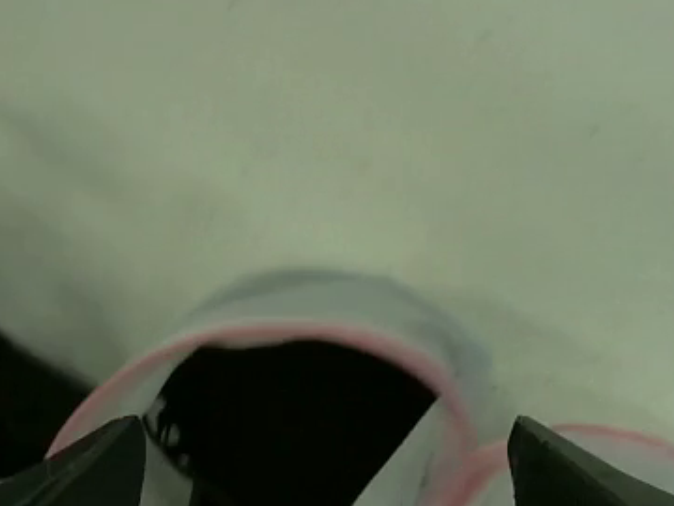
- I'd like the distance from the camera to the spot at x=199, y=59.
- Approx. 44.2 centimeters.
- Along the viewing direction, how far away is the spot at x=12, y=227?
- Approx. 44.3 centimeters.
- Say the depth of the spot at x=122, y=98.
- Approx. 44.8 centimeters.
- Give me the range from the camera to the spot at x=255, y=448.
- Approx. 35.4 centimeters.
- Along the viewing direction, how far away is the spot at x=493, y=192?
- Approx. 37.8 centimeters.
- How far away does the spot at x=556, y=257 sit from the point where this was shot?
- Approx. 36.2 centimeters.
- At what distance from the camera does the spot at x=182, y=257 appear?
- Approx. 41.0 centimeters.
